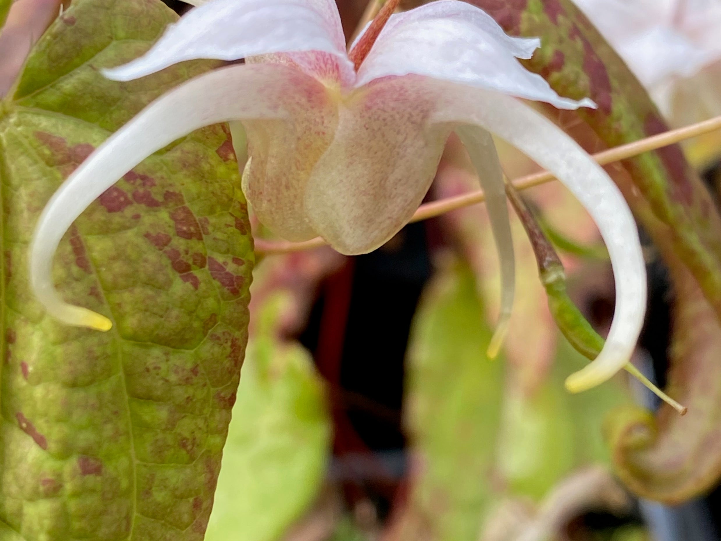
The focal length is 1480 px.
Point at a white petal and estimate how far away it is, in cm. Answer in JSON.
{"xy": [591, 199], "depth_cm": 7.6}
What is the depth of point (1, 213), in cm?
8.5
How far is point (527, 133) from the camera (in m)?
0.077
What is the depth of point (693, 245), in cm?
9.8
